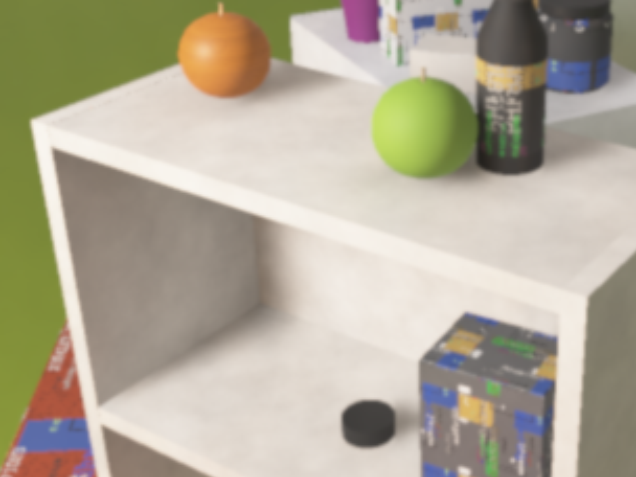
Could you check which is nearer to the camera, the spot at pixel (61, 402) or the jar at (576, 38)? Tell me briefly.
The nearer one is the jar at (576, 38).

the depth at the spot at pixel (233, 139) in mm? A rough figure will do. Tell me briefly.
It's roughly 877 millimeters from the lens.

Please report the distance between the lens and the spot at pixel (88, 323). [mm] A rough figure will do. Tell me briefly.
Approximately 1006 millimeters.

